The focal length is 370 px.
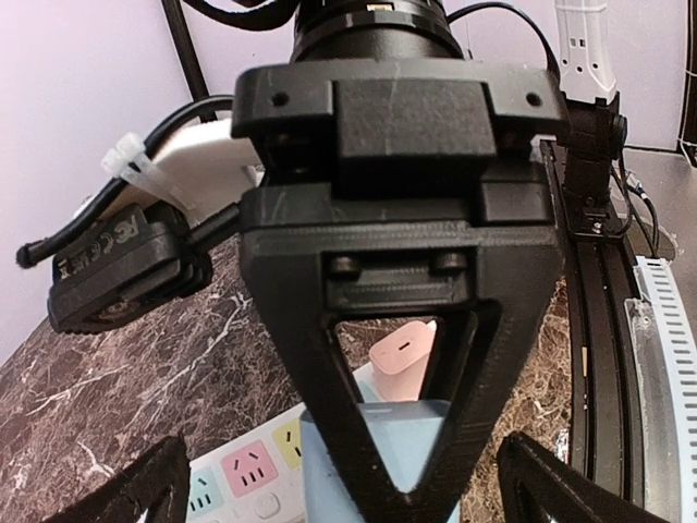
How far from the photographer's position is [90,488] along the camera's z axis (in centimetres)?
24.0

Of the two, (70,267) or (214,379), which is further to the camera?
(214,379)

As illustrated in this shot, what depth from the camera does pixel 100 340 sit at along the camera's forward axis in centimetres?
40.5

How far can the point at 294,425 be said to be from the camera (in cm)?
24.0

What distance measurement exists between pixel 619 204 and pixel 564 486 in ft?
1.523

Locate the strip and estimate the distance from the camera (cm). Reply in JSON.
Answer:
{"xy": [234, 479], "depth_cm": 21.2}

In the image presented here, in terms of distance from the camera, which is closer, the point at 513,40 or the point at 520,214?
the point at 520,214

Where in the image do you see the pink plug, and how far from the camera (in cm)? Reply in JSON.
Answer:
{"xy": [401, 360], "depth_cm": 21.7}

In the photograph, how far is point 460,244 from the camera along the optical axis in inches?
2.64

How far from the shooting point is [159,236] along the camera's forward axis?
0.089 metres

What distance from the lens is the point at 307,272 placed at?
0.223 ft

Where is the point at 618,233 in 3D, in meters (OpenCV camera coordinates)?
(0.304, -0.032, 0.330)

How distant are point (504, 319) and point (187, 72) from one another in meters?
0.908

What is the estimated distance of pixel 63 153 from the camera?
51.6cm

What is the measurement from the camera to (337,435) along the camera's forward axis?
73 millimetres

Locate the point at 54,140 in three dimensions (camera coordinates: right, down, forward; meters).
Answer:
(-0.496, -0.214, 0.495)

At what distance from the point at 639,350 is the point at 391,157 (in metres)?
0.312

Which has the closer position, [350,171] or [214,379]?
[350,171]

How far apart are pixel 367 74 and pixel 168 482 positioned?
0.334ft
